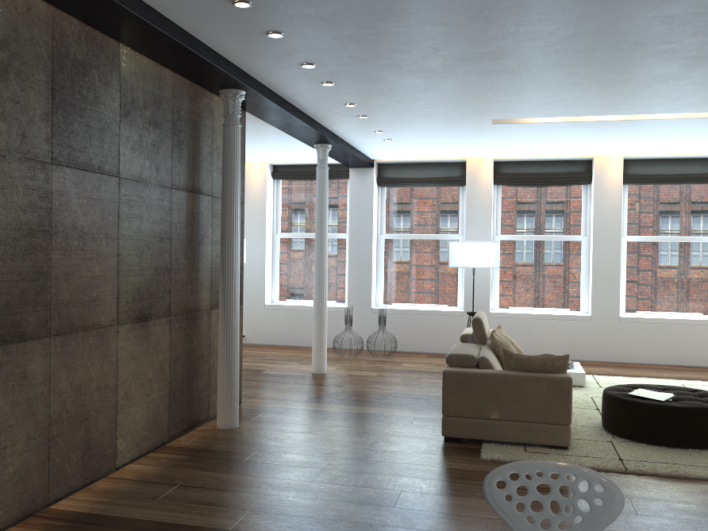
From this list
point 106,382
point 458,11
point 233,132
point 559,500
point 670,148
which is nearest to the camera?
point 559,500

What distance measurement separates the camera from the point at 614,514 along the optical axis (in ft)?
7.24

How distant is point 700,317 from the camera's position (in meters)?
10.4

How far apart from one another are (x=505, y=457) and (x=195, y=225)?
309 centimetres

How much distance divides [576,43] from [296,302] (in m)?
7.61

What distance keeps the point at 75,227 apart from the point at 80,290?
39 centimetres

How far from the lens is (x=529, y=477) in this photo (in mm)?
4862

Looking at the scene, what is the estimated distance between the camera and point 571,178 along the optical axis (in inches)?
421

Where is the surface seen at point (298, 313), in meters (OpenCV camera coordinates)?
(-0.91, 0.79, 11.44)

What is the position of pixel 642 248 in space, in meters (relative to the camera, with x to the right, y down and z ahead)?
(4.28, -0.26, 10.59)

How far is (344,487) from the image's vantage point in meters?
4.54

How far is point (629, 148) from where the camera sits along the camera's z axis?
9576 millimetres

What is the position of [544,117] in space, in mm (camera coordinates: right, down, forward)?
(2006, -1568, 7502)

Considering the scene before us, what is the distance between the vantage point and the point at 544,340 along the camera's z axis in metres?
10.6

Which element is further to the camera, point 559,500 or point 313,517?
point 313,517

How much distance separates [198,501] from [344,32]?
124 inches

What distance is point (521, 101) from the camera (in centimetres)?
679

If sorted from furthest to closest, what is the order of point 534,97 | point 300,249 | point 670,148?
point 300,249 > point 670,148 > point 534,97

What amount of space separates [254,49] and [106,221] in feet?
5.46

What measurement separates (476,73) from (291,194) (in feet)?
21.0

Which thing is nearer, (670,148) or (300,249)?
(670,148)

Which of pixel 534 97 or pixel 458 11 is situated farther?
pixel 534 97

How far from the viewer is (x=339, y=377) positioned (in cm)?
865
